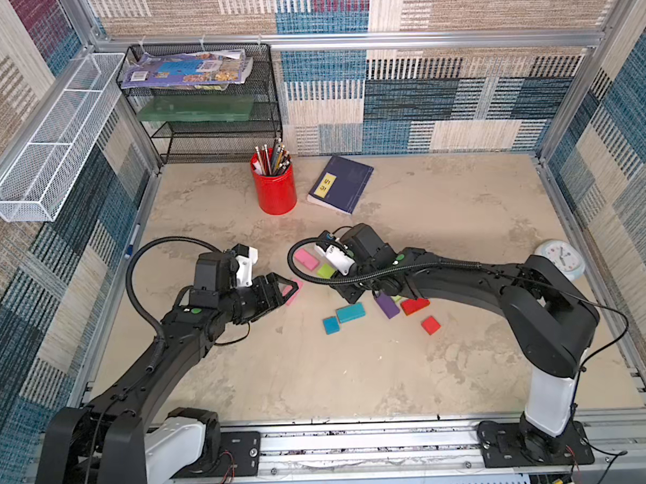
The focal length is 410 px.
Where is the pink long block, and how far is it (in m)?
(305, 257), 0.998 m
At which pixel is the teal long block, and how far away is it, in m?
(350, 313), 0.916 m
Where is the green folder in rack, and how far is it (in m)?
(158, 109), 1.017 m
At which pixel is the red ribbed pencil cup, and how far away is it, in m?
(276, 193), 1.081 m
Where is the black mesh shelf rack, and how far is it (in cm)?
(189, 99), 106.5 cm
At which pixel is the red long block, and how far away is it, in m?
(409, 305), 0.934 m
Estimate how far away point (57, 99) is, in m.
0.80
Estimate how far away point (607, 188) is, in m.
1.00
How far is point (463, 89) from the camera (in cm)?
111.2
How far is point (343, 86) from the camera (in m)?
1.09
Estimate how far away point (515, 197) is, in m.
1.15
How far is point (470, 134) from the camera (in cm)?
123.1
